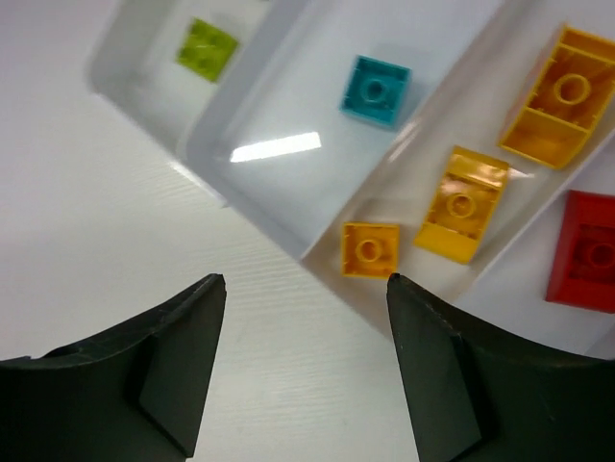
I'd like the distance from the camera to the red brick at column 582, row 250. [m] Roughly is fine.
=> About 0.19 metres.
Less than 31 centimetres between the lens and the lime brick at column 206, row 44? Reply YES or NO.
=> YES
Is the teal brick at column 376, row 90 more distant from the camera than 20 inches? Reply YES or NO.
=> NO
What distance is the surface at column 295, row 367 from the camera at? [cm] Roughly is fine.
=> 27 centimetres.
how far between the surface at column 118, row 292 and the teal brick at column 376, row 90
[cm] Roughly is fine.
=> Close to 25 centimetres.
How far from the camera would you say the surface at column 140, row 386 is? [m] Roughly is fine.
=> The depth is 0.08 metres.
